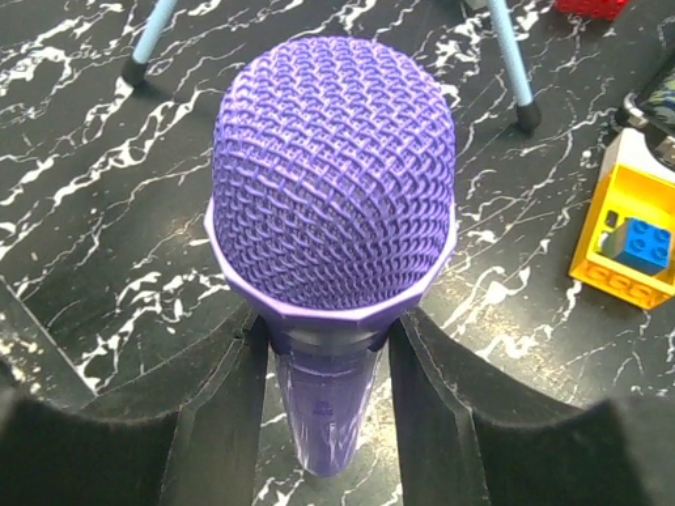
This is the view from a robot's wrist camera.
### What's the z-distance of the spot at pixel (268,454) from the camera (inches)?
13.3

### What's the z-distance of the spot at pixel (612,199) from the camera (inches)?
16.6

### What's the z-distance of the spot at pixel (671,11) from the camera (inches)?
21.1

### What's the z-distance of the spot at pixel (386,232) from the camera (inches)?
3.2

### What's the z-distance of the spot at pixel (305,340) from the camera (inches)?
4.2

